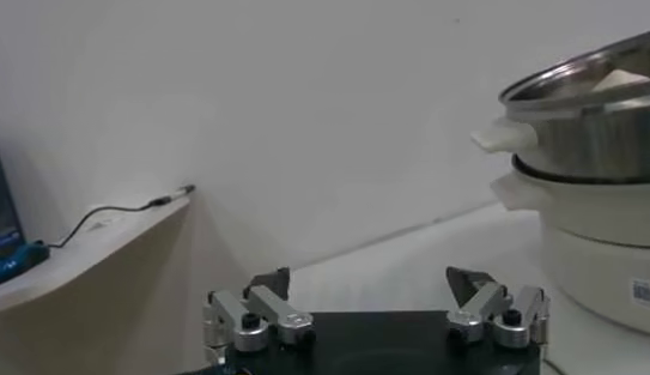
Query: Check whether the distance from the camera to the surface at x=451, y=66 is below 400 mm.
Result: no
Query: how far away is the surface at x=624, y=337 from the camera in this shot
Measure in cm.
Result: 31.9 cm
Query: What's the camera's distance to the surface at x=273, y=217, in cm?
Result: 74.7 cm
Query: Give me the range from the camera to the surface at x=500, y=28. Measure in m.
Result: 0.624 m
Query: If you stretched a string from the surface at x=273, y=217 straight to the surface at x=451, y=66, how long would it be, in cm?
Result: 41.6 cm
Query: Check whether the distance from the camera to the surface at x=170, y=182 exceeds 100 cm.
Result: no
